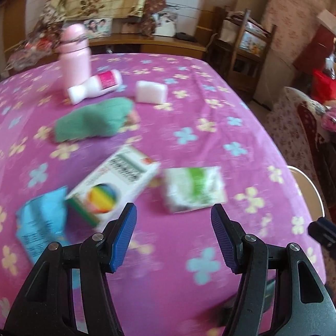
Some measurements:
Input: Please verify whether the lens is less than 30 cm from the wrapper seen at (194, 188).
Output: yes
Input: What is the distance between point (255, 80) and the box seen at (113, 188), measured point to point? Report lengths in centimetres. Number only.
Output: 157.9
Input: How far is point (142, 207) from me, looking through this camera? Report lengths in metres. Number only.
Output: 0.181
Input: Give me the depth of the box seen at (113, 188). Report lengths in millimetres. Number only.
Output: 160
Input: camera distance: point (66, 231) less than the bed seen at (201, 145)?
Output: yes
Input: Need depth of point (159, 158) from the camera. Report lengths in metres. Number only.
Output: 0.228
